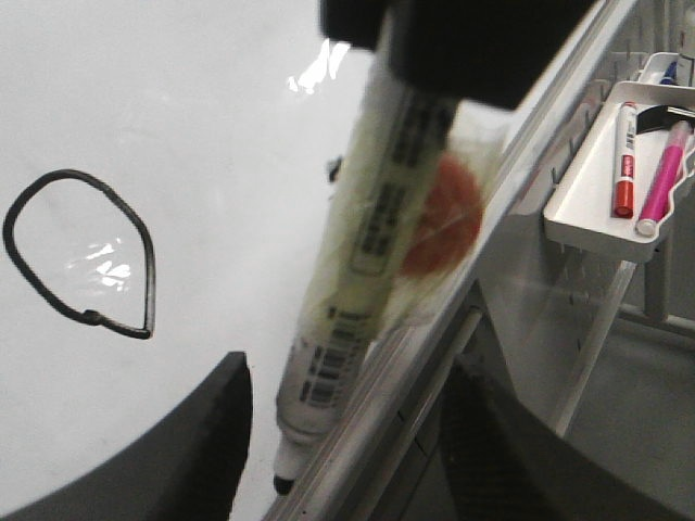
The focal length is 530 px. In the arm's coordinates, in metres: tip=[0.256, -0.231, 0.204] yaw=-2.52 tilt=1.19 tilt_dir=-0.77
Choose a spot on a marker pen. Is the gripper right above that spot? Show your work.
Marker pen: at (399, 132)
Spot straight below the gripper: (346, 391)
Gap right in the picture ≈ 0.031 m
Gap up in the picture ≈ 0.010 m
Picture right, in the arm's axes = (cos(yaw), sin(yaw)) = (cos(-2.52), sin(-2.52)) = (-0.813, -0.582)
Picture up, in the arm's axes = (-sin(yaw), cos(yaw)) = (0.582, -0.813)
Move = gap right · picture right + gap up · picture up = 0.031 · (-0.813, -0.582) + 0.010 · (0.582, -0.813) = (-0.019, -0.026) m
New position = tip + move = (0.256, -0.231) + (-0.019, -0.026) = (0.237, -0.257) m
Distance to move = √((-0.019)² + (-0.026)²) = 0.032 m
Lined up (within 0.02 m)? 0.032 ≥ 0.02, so no
